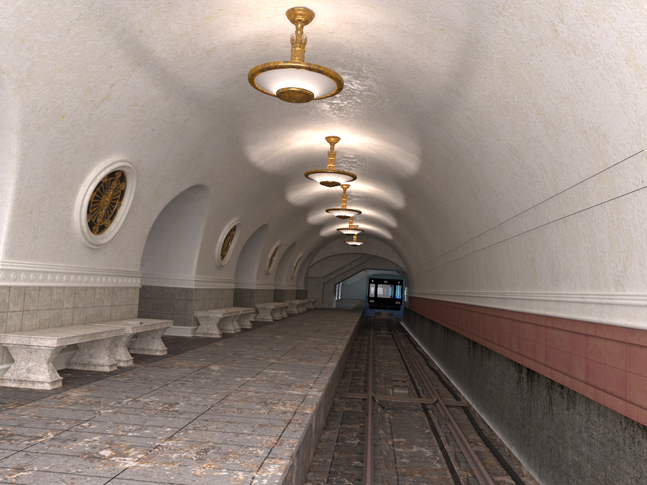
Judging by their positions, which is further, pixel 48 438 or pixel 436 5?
pixel 436 5

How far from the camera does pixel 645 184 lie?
12.7 ft

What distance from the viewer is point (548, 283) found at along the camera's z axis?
624 centimetres

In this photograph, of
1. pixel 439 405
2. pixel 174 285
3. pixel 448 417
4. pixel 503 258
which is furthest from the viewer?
pixel 174 285

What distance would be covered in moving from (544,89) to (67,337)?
505 cm

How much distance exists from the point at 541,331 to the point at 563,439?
1195 millimetres

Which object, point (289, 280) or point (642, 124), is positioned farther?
point (289, 280)

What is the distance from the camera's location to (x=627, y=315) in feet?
14.0

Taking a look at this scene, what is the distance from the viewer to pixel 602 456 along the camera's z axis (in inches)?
192

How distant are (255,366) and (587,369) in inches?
169

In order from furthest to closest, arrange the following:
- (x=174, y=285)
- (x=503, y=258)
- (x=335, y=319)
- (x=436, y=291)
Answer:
(x=335, y=319), (x=436, y=291), (x=174, y=285), (x=503, y=258)

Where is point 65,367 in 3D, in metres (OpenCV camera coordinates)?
(-3.08, 1.49, 6.69)

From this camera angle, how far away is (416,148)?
960 cm

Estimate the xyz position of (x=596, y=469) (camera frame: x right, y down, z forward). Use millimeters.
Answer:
(2433, 2027, 5000)

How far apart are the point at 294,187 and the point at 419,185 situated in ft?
12.5

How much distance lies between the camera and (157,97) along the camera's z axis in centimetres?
674

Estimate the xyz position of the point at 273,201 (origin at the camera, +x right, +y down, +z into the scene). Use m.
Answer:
(-1.31, -1.08, 14.57)

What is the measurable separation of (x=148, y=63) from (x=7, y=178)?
186cm

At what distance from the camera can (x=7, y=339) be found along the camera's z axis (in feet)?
17.9

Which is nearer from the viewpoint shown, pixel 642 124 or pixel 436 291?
pixel 642 124

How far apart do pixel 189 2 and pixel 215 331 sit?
24.1 feet

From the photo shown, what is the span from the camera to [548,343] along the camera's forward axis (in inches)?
244

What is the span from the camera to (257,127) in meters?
9.37
